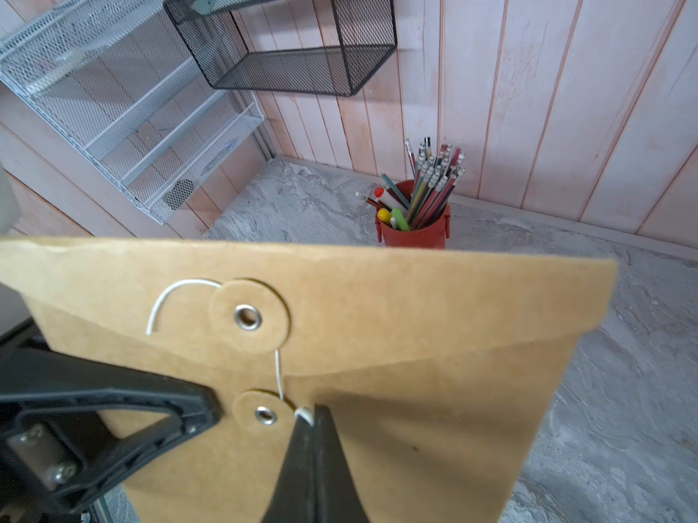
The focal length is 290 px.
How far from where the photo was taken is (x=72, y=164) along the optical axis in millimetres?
482

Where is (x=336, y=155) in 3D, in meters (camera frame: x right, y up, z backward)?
(-0.036, 0.243, -0.713)

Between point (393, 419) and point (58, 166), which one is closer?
point (393, 419)

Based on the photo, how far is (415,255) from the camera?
68 millimetres

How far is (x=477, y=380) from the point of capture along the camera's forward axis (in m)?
0.08

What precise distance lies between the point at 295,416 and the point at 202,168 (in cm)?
62.6

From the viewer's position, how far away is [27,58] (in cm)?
34.5

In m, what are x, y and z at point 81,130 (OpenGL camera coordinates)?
(-0.456, 0.210, -0.446)

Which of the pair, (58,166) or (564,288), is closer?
(564,288)

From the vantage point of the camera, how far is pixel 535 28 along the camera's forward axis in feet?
1.23

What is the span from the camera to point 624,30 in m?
0.34

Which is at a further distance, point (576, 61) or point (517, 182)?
point (517, 182)

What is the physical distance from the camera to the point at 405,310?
7.4 cm

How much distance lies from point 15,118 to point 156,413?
623mm

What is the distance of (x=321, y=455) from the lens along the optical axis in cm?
7.2

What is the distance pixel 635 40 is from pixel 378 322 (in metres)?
0.46

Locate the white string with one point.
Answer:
(278, 371)

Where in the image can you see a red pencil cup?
(413, 236)

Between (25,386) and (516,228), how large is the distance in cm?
55.8
